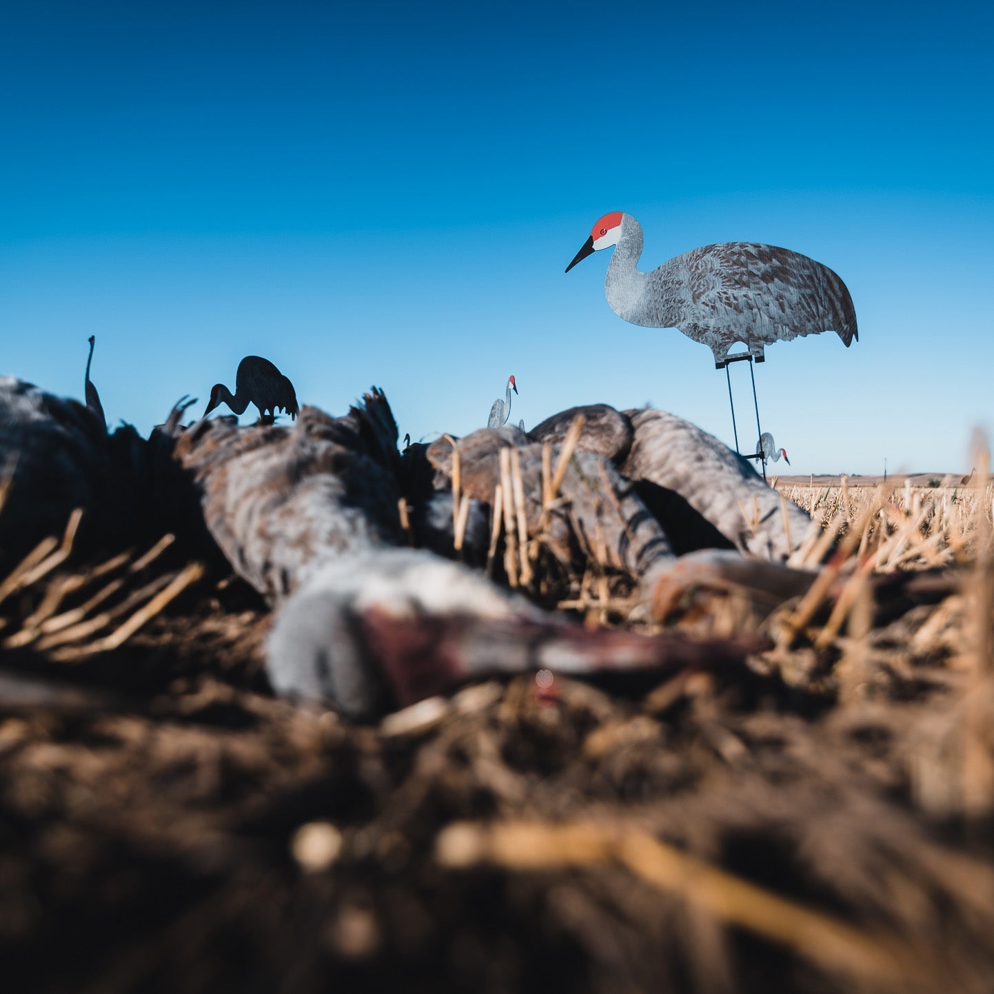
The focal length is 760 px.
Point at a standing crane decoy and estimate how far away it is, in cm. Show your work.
Position in the image: (723, 290)
Opposite edges: (571, 262), (854, 316)
Size in pixels = √((854 - 571)² + (316 - 262)²) = 288 px
Real size ≈ 80.0 cm
Distance = focal length × real size / size in pixels = 760 × 80.0 / 288 = 211.1 cm
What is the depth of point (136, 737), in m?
0.565
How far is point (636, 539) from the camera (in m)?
0.757
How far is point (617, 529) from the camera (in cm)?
76.3
